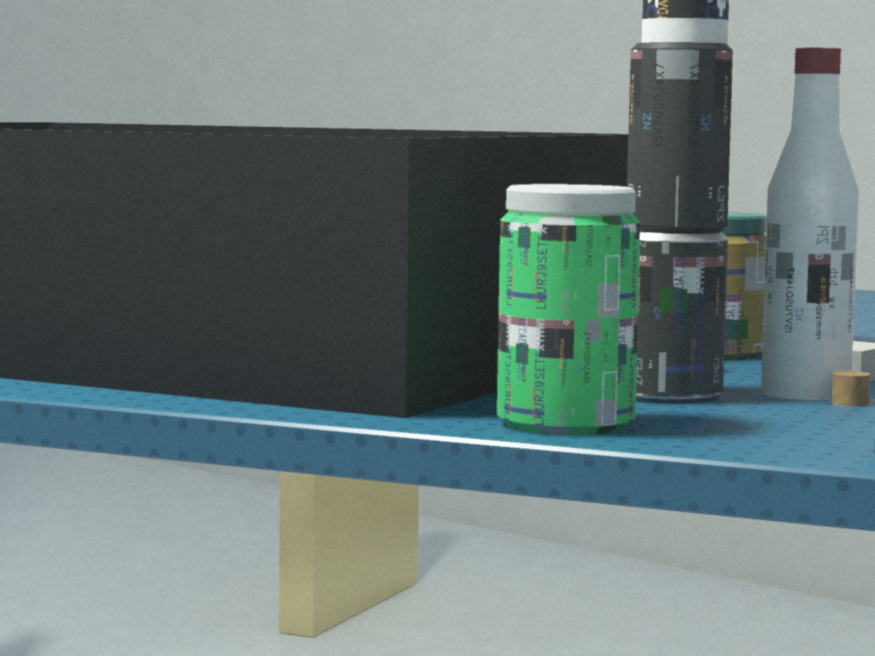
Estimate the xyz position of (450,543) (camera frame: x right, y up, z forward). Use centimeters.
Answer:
(3.0, -48.4, 433.2)

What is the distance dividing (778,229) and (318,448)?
1.151 feet

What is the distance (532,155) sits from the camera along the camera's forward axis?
1311 mm

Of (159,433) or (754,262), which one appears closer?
(159,433)

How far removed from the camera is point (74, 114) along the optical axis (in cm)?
541.2

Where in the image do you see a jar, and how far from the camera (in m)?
(568, 309), 1.109 m

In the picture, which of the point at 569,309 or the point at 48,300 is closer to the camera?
the point at 569,309

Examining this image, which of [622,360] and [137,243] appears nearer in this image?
[622,360]

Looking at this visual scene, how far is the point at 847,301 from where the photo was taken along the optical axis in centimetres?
127.4

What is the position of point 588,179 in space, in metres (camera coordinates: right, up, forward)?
(0.109, 0.107, 1.398)

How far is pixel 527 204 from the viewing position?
3.663 feet

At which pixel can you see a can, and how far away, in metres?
(680, 136), 1.227 metres

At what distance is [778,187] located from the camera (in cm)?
127.2

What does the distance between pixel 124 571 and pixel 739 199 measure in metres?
1.49

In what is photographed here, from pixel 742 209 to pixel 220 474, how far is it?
177.7cm

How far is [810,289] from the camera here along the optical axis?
1265mm

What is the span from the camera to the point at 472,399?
1254mm

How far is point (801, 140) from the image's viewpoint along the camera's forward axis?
1269mm

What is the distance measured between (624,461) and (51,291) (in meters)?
0.44
